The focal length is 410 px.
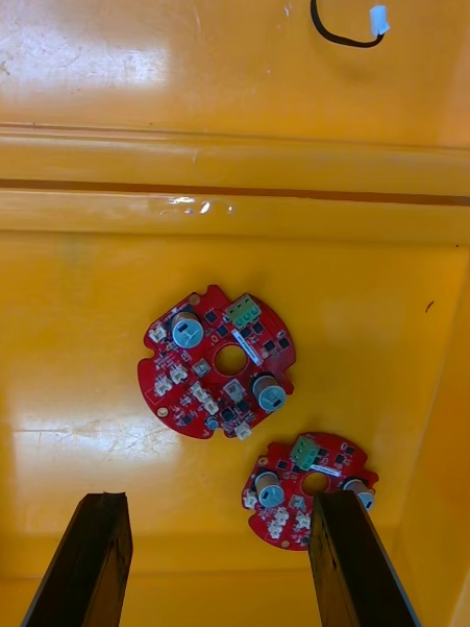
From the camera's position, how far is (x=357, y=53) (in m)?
0.194

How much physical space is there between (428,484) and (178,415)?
17.5 centimetres

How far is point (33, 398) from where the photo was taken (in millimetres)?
245

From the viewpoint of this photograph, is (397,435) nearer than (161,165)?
No

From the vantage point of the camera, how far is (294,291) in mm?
234

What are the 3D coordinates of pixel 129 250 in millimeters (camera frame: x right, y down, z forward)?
(-56, -33, 217)

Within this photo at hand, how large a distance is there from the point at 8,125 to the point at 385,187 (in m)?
0.174

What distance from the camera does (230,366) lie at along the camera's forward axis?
0.799 feet

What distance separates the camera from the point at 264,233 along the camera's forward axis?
0.516 ft

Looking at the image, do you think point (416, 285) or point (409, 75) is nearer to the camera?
point (409, 75)

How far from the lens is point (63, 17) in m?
0.178

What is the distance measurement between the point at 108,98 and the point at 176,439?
19.9 cm

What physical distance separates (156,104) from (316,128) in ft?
0.261

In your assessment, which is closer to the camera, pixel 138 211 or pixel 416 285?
pixel 138 211

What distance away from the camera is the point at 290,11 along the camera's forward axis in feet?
0.609

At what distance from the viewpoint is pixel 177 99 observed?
19.4 centimetres

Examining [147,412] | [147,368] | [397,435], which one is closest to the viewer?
[147,368]

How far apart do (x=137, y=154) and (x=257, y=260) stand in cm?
9.9

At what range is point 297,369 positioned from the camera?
0.253 metres

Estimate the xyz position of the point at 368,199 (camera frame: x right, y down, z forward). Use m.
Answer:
(0.050, -0.043, 0.156)

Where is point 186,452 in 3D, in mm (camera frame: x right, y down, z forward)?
(-32, 91, 268)

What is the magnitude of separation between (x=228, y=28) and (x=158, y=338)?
0.502 ft

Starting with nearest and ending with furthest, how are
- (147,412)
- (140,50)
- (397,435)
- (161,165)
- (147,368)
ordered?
(161,165), (140,50), (147,368), (147,412), (397,435)
